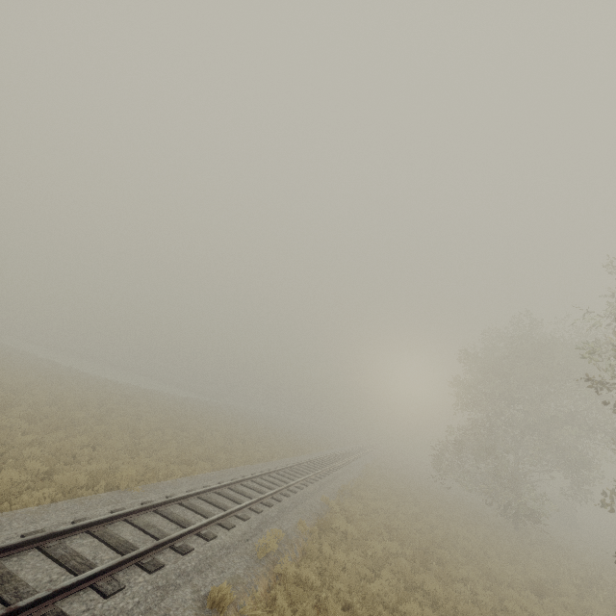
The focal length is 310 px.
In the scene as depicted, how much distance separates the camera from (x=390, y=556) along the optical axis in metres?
12.1

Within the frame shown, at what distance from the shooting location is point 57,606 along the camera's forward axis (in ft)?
16.0

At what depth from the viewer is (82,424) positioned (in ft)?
55.1

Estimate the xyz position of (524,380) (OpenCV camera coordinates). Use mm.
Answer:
(18295, 6153, 26078)

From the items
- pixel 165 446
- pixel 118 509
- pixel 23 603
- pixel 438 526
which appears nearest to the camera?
pixel 23 603

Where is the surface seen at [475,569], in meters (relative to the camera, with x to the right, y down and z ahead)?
(7.31, 11.37, 13.40)

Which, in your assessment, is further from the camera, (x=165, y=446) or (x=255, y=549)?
(x=165, y=446)

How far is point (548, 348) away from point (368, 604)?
964 inches

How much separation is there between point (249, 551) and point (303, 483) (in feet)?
29.3

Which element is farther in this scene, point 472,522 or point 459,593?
point 472,522

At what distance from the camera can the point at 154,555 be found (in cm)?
699

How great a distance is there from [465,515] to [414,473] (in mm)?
18564

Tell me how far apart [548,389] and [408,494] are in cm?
1451

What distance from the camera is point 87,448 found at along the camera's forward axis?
13.9 m

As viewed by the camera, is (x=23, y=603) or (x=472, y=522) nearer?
(x=23, y=603)

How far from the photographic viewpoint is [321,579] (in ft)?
29.1

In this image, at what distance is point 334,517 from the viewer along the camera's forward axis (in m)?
13.4

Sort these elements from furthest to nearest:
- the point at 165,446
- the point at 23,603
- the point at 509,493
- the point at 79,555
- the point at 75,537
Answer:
the point at 509,493, the point at 165,446, the point at 75,537, the point at 79,555, the point at 23,603

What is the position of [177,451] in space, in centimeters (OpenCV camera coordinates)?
(-739, 815, 1745)

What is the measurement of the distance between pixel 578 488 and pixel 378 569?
25166mm
